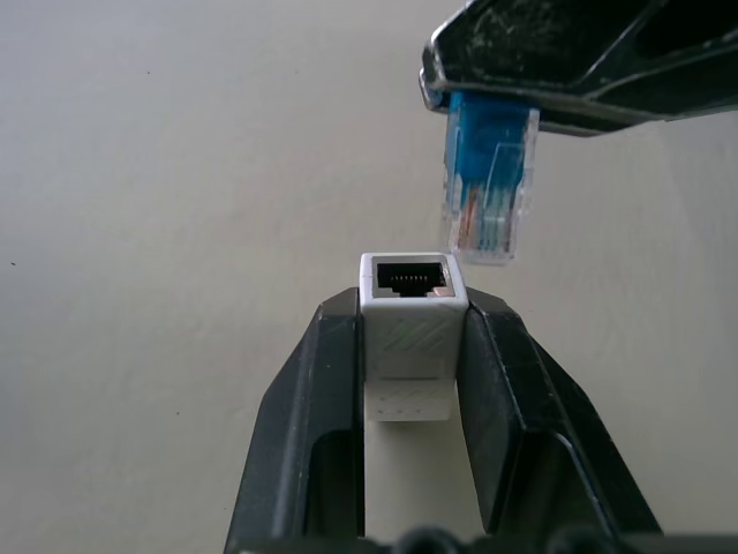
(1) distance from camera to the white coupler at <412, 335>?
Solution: 8.7 centimeters
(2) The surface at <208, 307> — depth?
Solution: 12.0 centimeters
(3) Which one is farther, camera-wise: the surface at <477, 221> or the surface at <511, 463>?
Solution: the surface at <477, 221>
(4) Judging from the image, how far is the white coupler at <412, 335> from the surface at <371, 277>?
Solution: 1.4 centimeters
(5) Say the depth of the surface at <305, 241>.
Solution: 13.8 centimeters
